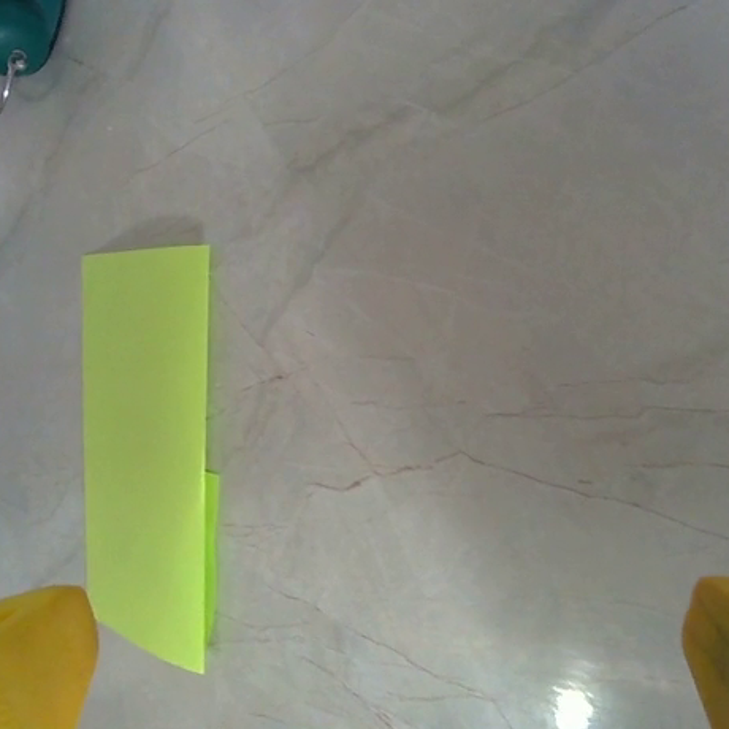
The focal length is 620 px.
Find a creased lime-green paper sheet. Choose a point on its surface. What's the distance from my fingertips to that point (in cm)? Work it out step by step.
Where the fingertips would meet: at (388, 617), depth ≈ 9.3 cm
Creased lime-green paper sheet: at (151, 490), depth ≈ 30.0 cm
Ahead = object depth − fingertip depth = 30.0 − 9.3 = 20.7 cm
Right of the fingertips ≈ -11.1 cm
Down from the fingertips ≈ 1.7 cm
Straight-line distance = √(ahead² + right² + down²) = √(20.7² + (-11.1)² + 1.7²) = 23.5 cm
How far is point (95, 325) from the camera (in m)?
0.31
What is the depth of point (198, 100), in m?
0.27
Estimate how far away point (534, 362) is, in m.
0.20
